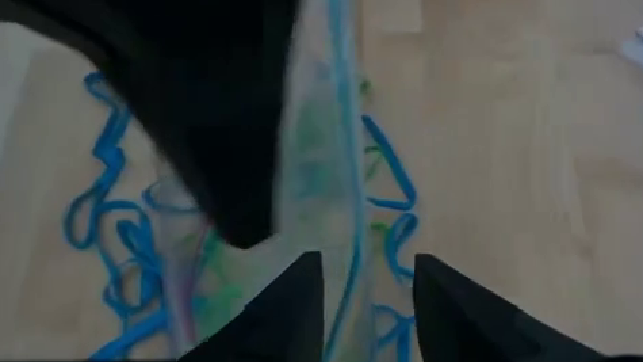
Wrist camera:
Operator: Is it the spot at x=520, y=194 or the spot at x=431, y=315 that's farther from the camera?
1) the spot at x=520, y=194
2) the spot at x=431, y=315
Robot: 1
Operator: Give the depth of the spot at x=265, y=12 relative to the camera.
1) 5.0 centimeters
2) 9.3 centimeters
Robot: 2
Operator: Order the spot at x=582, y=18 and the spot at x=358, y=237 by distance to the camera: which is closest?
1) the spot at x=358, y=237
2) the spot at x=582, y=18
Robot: 1
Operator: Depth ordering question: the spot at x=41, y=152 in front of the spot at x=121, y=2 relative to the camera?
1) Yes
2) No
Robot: 2
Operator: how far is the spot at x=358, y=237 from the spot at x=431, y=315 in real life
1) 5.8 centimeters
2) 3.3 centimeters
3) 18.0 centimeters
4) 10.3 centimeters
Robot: 3
